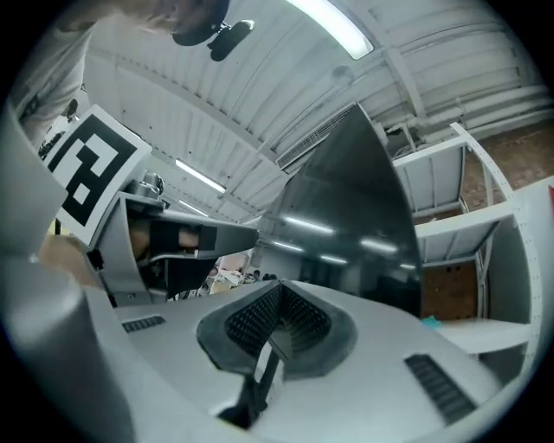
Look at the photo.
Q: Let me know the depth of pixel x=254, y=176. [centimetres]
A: 263.0 cm
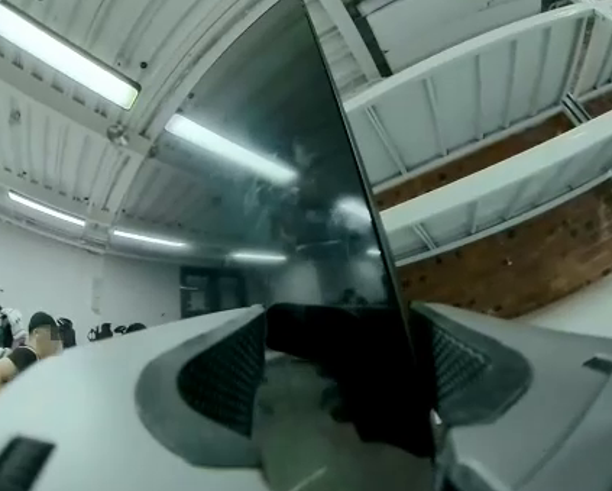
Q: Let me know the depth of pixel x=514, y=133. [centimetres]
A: 69.3 cm
